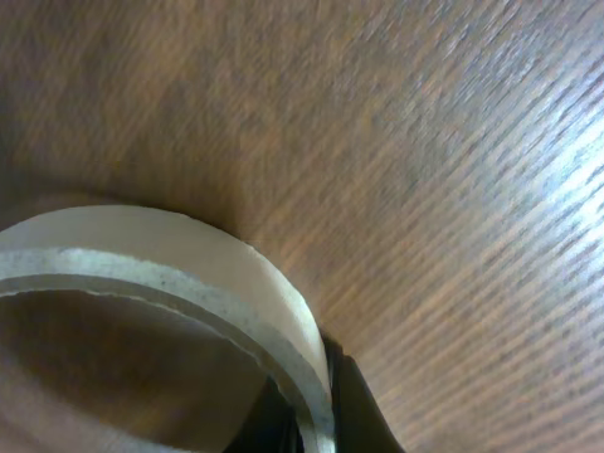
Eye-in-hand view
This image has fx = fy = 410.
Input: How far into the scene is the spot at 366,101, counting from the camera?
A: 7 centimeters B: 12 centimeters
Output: A
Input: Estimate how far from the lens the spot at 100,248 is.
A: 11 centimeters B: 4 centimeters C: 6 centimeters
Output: C
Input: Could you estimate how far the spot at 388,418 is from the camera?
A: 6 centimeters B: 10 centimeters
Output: B
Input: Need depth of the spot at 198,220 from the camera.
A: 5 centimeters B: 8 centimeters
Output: B
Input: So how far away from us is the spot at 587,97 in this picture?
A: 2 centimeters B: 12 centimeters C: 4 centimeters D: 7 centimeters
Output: D
